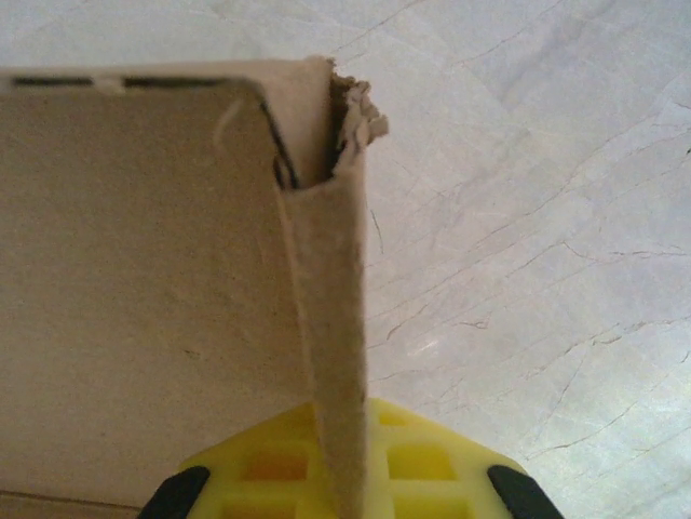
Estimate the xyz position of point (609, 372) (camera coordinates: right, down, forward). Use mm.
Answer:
(169, 70, 265)

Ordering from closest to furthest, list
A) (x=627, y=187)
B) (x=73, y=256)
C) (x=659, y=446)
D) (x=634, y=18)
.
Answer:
1. (x=73, y=256)
2. (x=634, y=18)
3. (x=627, y=187)
4. (x=659, y=446)

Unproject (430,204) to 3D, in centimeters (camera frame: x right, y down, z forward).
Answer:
(4.5, -2.8, 21.5)

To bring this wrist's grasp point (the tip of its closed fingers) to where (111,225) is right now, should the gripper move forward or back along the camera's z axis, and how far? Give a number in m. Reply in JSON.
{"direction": "forward", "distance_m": 0.032}

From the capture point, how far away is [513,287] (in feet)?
0.773

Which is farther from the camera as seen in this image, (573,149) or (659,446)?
(659,446)

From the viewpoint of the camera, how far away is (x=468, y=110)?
208 millimetres

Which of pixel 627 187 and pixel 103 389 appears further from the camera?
pixel 627 187

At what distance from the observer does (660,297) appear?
0.259m

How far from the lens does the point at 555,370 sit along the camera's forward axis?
25.5 cm

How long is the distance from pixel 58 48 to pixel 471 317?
0.748ft

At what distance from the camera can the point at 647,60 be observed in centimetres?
22.2

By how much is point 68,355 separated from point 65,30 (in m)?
0.126

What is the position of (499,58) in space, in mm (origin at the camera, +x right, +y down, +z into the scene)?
(77, -98, 205)

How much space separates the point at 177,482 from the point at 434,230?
0.180 metres

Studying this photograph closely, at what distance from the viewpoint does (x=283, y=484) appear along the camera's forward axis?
6.0 centimetres

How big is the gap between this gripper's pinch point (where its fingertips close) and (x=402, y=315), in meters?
0.136

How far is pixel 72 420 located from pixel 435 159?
0.193m

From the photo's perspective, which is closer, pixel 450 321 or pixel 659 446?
pixel 450 321

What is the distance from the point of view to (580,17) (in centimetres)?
20.9

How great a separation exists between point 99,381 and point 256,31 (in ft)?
0.502

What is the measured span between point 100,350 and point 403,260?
0.459 feet

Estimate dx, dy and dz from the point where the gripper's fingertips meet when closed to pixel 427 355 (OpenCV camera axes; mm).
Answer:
(46, 17, 141)

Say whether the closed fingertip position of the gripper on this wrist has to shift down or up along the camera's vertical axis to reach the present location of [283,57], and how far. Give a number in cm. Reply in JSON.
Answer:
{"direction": "up", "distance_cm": 12.4}

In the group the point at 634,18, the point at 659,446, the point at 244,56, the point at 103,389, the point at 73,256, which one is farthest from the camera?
the point at 659,446

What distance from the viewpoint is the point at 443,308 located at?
23.0cm

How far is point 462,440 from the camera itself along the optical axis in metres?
0.071
